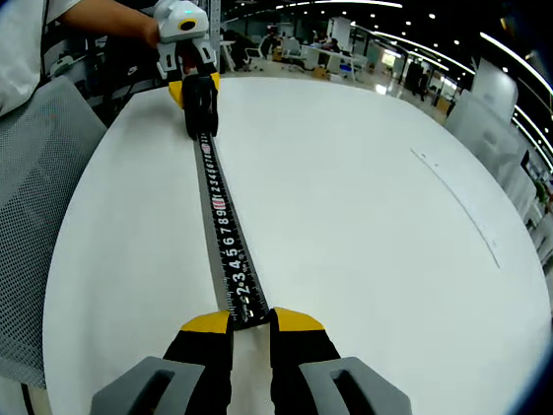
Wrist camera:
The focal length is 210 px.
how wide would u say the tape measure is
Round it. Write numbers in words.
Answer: three centimetres
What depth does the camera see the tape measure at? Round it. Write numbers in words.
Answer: twelve centimetres
